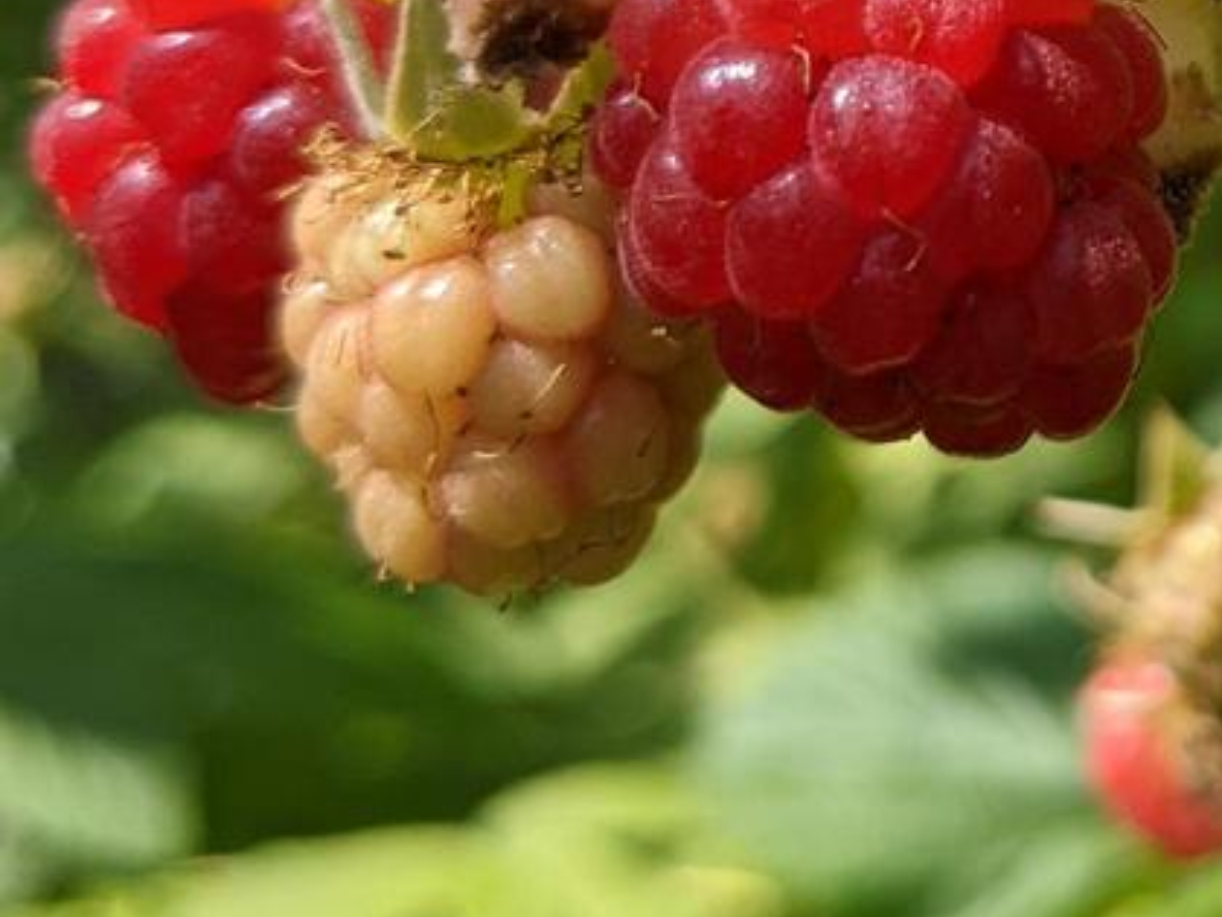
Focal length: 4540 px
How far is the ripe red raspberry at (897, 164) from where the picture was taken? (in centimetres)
14.1
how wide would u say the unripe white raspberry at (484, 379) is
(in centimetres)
1.6
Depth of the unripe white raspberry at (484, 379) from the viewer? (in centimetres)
14.8
